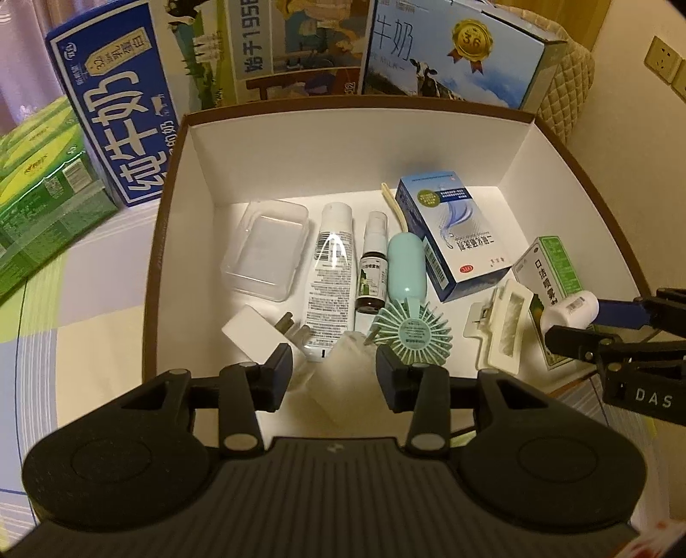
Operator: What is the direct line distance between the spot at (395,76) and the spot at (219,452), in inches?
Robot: I'd say 16.2 inches.
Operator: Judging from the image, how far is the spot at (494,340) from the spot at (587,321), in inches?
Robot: Somewhere around 3.2 inches.
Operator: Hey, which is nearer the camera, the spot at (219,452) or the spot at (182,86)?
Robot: The spot at (219,452), it seems.
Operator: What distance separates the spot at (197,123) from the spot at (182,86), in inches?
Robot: Estimated: 1.8 inches.
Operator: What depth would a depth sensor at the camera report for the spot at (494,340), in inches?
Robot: That's 9.0 inches.
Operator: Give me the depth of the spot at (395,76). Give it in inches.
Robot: I'd estimate 13.4 inches.
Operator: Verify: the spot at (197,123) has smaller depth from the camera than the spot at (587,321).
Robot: no
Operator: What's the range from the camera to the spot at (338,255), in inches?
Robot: 10.5 inches.
